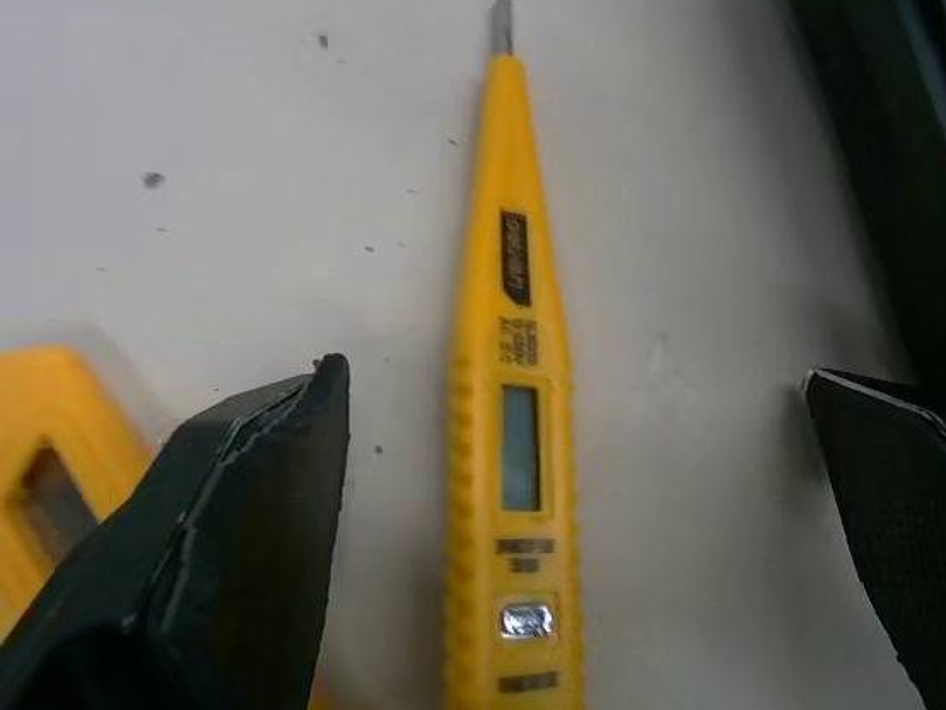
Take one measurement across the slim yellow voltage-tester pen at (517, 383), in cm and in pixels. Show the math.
True size ≈ 1.8 cm
Opposite edges: (450, 385), (572, 383)
Apparent size = sqrt((572 - 450)^2 + (385 - 383)^2) = 122 px
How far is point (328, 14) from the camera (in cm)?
12.2
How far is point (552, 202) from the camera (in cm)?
11.0
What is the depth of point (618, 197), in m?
0.110
